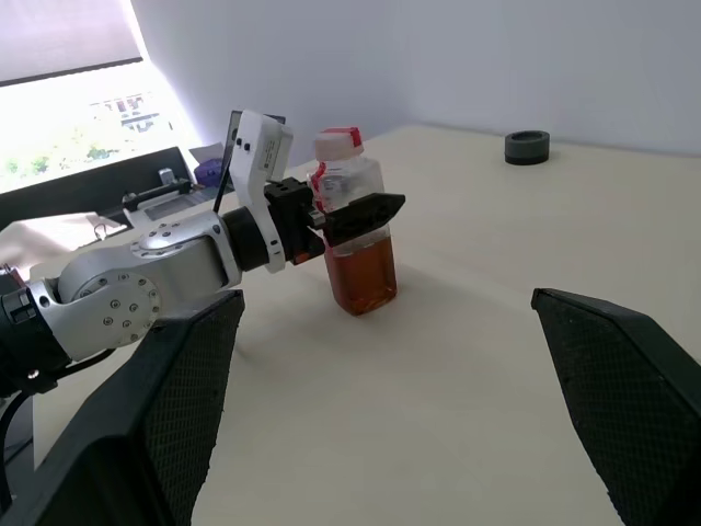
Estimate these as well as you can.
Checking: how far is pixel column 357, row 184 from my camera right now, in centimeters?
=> 32.8 centimeters
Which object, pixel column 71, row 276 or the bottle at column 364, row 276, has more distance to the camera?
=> The bottle at column 364, row 276
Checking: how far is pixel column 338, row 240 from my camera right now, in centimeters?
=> 33.4 centimeters
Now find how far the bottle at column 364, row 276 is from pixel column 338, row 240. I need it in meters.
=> 0.045 meters
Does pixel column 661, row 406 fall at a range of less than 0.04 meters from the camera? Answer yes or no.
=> No
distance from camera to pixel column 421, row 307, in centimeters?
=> 37.6 centimeters
